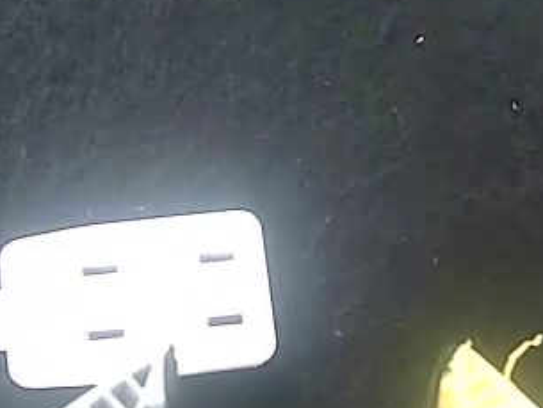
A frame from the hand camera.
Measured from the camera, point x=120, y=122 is 184 millimeters away.
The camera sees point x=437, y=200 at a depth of 192 millimeters.
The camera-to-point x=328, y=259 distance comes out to 183 millimeters.
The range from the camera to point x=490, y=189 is 195 millimeters.
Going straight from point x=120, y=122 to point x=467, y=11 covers 91 millimeters.
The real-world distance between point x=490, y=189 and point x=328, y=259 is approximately 44 millimeters.
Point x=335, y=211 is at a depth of 187 millimeters.
